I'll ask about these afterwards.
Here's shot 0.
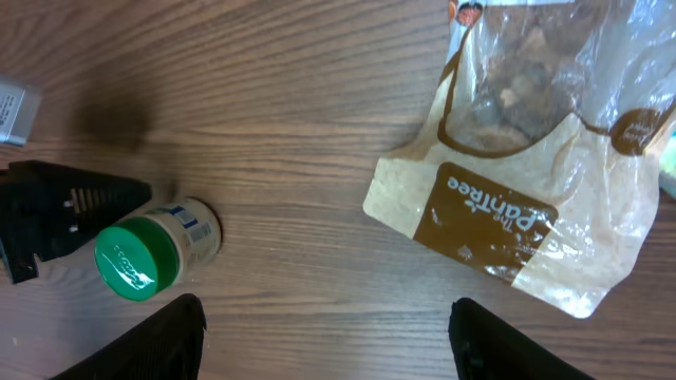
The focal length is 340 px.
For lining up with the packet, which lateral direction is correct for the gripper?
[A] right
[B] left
A
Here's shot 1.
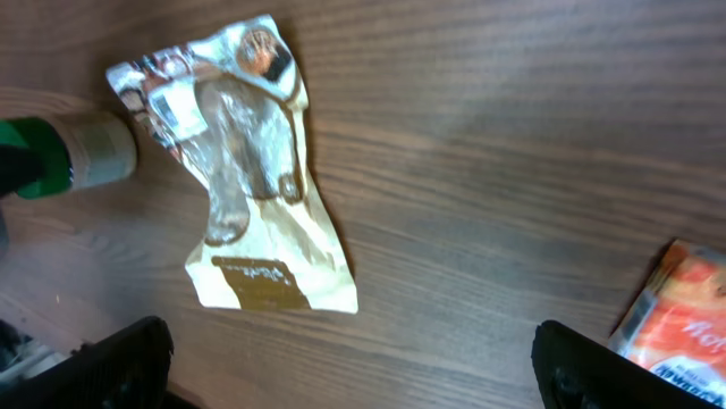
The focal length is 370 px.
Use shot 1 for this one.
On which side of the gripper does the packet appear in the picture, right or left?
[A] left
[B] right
A
